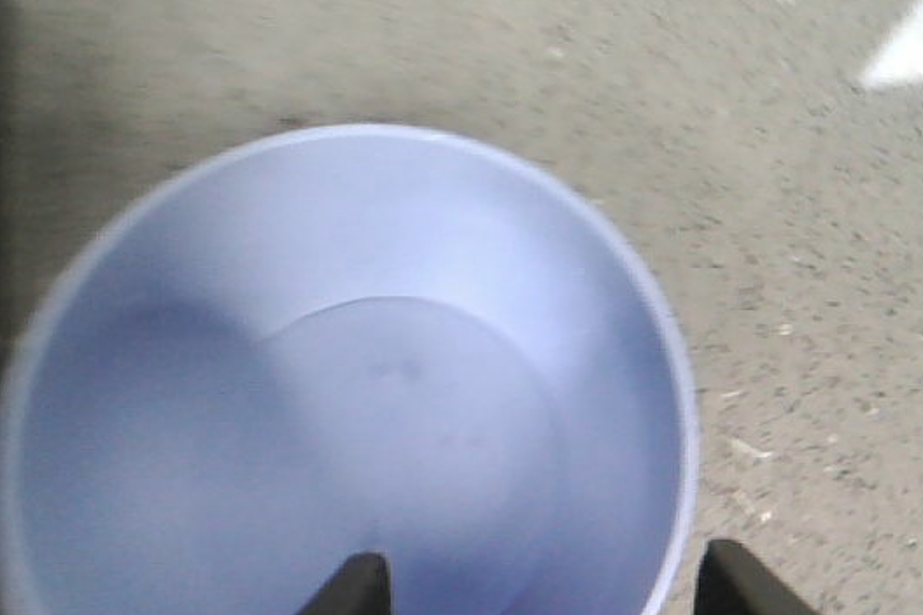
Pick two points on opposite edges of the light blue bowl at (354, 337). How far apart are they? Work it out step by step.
Physical size: about 15.1 cm
Opposite edges: (3, 389), (687, 530)
Apparent size = sqrt((687 - 3)^2 + (530 - 389)^2) = 698 px
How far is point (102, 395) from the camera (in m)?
0.207
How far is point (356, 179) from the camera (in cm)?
22.1
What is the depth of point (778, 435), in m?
0.275
